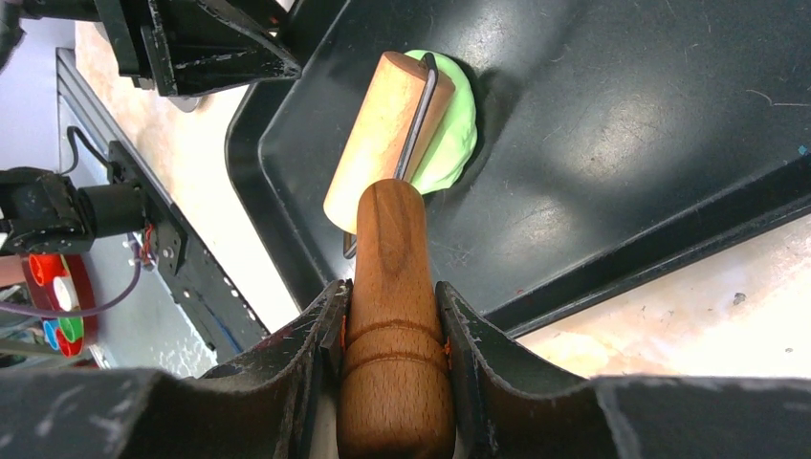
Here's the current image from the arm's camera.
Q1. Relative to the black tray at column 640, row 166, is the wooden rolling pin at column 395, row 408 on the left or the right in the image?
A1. left

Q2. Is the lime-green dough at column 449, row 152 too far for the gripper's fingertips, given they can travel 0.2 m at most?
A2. nope

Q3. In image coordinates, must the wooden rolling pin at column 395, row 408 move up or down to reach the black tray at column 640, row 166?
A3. up

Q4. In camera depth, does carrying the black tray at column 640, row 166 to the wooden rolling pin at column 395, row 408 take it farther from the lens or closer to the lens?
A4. closer

